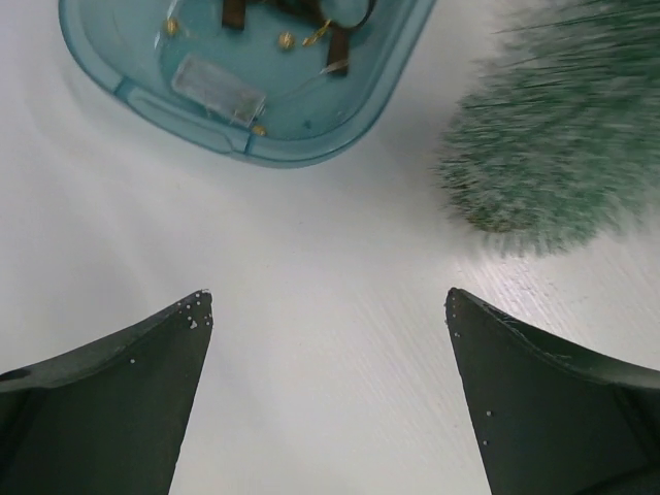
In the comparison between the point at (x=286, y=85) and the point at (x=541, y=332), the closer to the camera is the point at (x=541, y=332).
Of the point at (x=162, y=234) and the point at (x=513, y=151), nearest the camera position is the point at (x=513, y=151).
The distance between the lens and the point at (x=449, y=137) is 14.4 inches.
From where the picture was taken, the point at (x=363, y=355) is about 13.7 inches away.
